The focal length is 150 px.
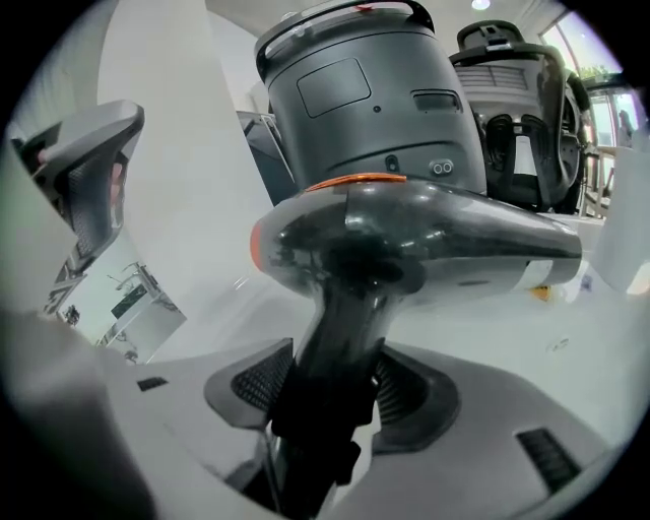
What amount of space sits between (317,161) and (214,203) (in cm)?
26.0

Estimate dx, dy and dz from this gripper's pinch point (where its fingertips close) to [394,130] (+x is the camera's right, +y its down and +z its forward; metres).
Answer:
(0.153, -0.337, 0.150)

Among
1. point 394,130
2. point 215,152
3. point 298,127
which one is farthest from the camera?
point 298,127

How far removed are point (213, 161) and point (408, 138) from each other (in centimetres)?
38.5

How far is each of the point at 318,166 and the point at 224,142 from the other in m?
0.221

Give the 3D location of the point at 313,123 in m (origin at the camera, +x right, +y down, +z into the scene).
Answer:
(-0.033, -0.330, 0.293)

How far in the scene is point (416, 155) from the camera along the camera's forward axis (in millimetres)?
273

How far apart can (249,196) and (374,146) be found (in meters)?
0.286

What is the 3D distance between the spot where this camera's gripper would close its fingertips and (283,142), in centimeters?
47.5

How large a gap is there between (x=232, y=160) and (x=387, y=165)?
320mm

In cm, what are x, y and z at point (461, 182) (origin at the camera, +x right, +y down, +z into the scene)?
(31.9, -18.9, 27.1)

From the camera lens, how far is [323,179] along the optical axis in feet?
1.201

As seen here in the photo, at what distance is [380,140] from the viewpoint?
0.907 ft

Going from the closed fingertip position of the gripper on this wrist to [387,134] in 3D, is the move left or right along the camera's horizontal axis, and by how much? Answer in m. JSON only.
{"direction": "right", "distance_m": 0.138}

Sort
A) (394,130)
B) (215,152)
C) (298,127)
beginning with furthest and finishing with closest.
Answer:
(298,127)
(394,130)
(215,152)

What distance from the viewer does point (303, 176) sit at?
0.390 m

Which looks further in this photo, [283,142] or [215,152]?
[283,142]

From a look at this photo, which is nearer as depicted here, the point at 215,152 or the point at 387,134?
the point at 215,152

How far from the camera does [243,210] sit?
10.11 inches

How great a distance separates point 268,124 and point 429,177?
27.73 inches

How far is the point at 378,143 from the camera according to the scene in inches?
11.09

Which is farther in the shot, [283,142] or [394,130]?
[283,142]

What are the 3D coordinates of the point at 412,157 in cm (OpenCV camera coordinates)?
(19.1, -23.1, 27.8)

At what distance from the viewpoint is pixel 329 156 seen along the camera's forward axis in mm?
328

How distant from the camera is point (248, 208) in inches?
10.43

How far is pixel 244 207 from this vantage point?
0.258 m
